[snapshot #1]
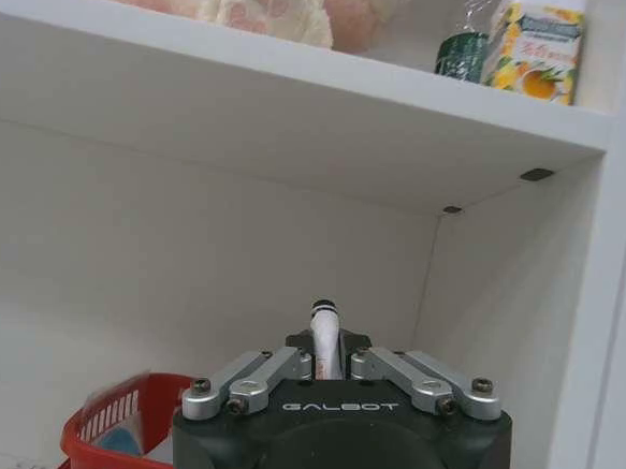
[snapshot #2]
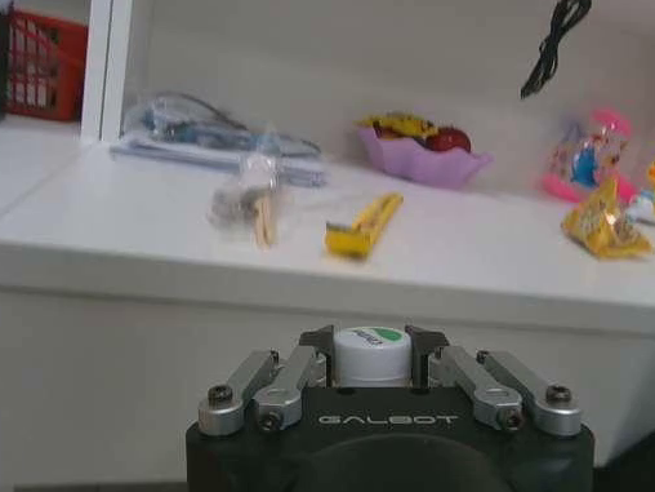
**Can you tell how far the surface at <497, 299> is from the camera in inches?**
13.0 inches

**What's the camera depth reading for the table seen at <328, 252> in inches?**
13.2 inches

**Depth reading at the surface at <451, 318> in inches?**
12.9 inches

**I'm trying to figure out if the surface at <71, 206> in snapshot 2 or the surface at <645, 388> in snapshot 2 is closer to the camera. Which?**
the surface at <71, 206> in snapshot 2

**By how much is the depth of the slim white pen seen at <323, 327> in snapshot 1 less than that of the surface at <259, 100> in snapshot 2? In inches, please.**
23.5 inches

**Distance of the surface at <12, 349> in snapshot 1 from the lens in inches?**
16.2 inches

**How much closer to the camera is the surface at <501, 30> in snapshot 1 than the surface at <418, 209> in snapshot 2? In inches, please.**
11.4 inches

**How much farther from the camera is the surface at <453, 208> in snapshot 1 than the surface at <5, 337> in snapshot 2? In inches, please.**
4.5 inches

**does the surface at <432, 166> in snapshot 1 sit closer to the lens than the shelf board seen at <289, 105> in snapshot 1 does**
nope

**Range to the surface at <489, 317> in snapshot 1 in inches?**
10.9 inches

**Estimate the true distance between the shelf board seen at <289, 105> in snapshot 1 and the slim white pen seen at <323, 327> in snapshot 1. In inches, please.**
4.7 inches

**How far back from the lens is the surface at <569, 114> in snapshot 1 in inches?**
7.9 inches

